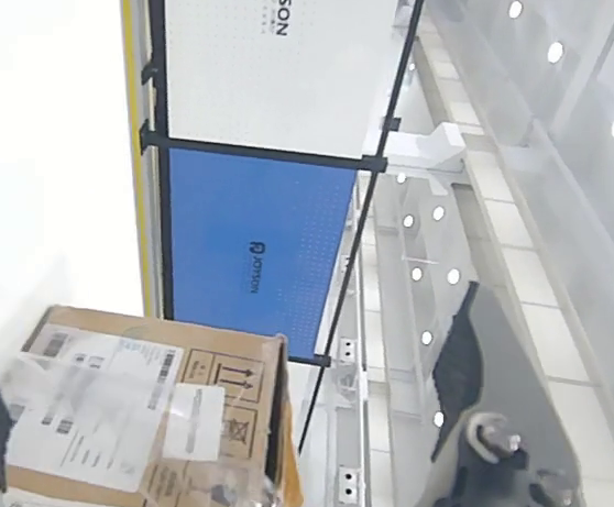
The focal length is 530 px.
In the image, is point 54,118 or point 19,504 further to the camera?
point 54,118

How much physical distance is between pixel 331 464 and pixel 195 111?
531.4 cm

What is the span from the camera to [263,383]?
317mm

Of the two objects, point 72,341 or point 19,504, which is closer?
point 19,504

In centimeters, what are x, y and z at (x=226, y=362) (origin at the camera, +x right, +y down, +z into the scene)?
(-4.9, 6.8, 32.4)

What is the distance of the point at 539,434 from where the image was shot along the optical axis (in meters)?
0.09

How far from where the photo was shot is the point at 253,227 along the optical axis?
275.0 centimetres

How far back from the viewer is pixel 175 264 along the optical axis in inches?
115.43

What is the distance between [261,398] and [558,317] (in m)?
6.67

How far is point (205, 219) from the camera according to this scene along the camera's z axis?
2.74 metres

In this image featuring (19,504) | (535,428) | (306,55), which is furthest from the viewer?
(306,55)

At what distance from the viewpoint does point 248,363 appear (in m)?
0.33

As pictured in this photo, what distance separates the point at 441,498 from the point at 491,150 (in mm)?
7852

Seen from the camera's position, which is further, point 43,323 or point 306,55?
point 306,55

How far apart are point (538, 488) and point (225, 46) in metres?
2.34

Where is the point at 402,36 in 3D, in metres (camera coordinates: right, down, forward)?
(0.376, -0.874, 2.229)

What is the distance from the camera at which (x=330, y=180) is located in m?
2.58

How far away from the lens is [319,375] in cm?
339.1

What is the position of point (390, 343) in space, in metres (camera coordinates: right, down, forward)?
(1.090, 1.213, 7.338)

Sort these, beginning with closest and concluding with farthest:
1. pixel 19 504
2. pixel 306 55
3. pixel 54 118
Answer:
pixel 19 504, pixel 54 118, pixel 306 55

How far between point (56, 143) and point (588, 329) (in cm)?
679.6

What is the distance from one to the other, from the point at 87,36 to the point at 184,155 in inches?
88.46

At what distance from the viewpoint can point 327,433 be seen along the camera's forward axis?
6.66 meters
